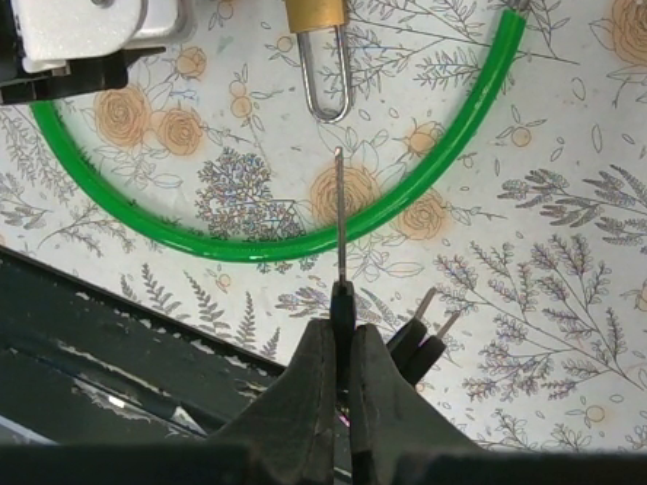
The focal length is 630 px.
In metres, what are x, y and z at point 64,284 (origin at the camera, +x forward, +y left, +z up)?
(0.426, 0.172, -0.028)

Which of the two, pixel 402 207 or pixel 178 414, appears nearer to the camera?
pixel 402 207

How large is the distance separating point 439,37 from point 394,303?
0.141 m

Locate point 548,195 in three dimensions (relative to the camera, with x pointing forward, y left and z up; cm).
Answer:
(30.6, -11.1, 2.3)

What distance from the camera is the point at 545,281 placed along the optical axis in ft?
1.033

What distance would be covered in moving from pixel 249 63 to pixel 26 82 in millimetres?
123

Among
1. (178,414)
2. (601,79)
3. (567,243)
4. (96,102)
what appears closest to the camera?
(601,79)

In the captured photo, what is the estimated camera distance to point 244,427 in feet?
0.285

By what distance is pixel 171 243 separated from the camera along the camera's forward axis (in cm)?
37.6

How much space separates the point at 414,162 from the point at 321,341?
0.213 meters

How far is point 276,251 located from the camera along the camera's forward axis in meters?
0.355

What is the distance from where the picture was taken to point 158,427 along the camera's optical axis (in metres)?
0.417

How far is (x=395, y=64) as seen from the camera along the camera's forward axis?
1.047ft

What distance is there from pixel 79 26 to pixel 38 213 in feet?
0.902

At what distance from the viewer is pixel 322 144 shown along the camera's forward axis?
13.47 inches

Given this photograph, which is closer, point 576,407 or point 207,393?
point 576,407

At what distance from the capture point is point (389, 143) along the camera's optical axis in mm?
329
